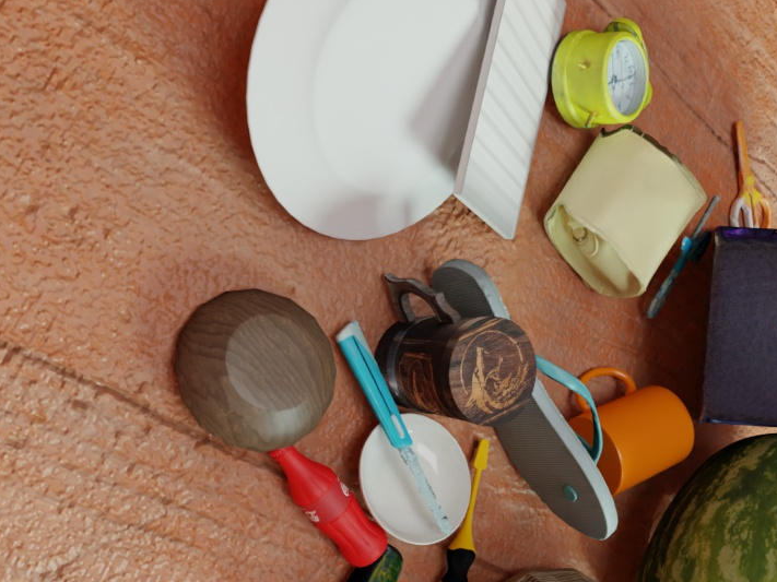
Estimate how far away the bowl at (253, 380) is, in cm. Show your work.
Edges: (173, 370), (336, 370)
Real span parallel to the image plane: about 11.3 cm
Apparent span = 336 - 173 = 163 px
Focal length: about 1000 px
Distance = focal length * real span / apparent span = 1000 * 11.3 / 163 = 69.3 cm
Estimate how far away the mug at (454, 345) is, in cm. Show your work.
Edges: (379, 340), (536, 373)
Real span parallel to the image plane: about 12.1 cm
Apparent span = sqrt((536 - 379)^2 + (373 - 340)^2) = 160 px
Distance = focal length * real span / apparent span = 1000 * 12.1 / 160 = 75.6 cm
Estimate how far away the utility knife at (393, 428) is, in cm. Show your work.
Edges: (346, 326), (443, 534)
Real span parallel to the image plane: about 17.7 cm
Apparent span = sqrt((443 - 346)^2 + (534 - 326)^2) = 230 px
Distance = focal length * real span / apparent span = 1000 * 17.7 / 230 = 77.0 cm
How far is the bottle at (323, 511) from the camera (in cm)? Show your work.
Edges: (280, 448), (377, 560)
Real span parallel to the image plane: about 11.0 cm
Apparent span = sqrt((377 - 280)^2 + (560 - 448)^2) = 148 px
Distance = focal length * real span / apparent span = 1000 * 11.0 / 148 = 74.3 cm
